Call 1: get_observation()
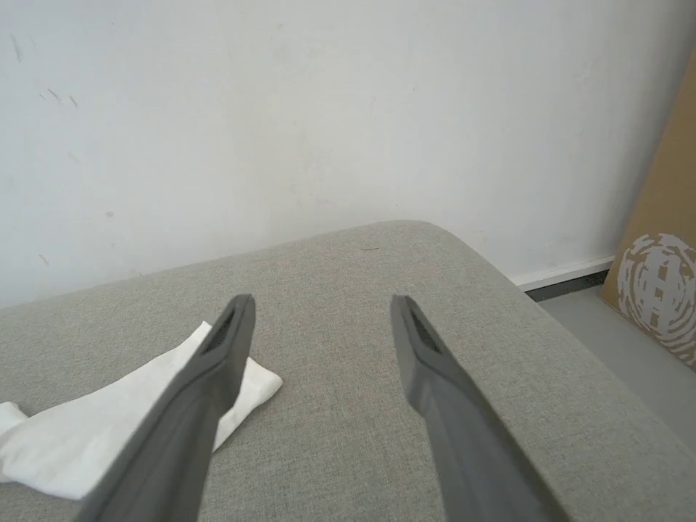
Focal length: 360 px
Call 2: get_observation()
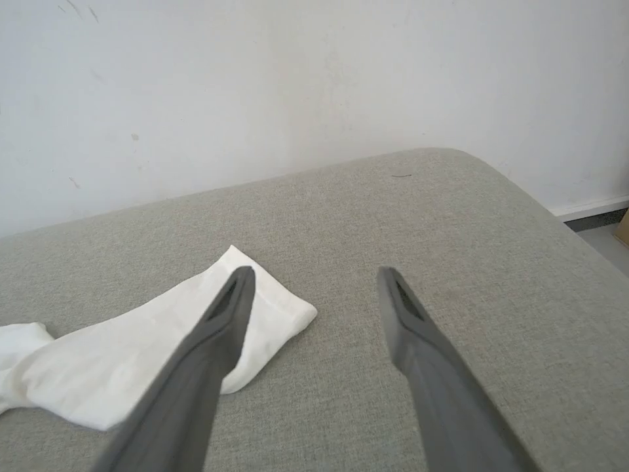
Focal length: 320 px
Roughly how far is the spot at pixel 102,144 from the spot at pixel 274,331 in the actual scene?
43.0 cm
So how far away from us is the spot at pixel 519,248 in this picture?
26.0 cm
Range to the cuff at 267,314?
22.0 cm
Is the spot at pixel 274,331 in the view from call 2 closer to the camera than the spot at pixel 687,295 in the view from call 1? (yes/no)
yes
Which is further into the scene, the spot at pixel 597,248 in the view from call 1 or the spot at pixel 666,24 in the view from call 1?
the spot at pixel 597,248 in the view from call 1
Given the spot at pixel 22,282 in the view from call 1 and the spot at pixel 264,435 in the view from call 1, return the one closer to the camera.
the spot at pixel 264,435 in the view from call 1
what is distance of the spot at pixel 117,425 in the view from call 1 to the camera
22.6 cm
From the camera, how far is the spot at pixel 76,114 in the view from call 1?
41.4 cm
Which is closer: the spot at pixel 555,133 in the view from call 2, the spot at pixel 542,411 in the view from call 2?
the spot at pixel 542,411 in the view from call 2
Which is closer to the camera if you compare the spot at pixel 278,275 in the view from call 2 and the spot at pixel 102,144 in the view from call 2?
the spot at pixel 278,275 in the view from call 2
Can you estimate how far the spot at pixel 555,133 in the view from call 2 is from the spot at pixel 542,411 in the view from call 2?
56.4 cm
